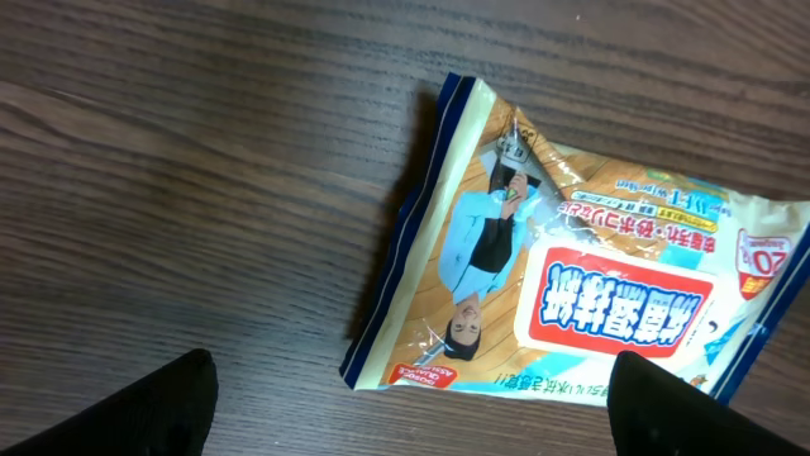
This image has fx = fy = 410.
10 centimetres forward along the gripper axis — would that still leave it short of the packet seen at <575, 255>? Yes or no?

No.

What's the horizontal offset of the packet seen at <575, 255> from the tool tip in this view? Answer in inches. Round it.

3 inches right.

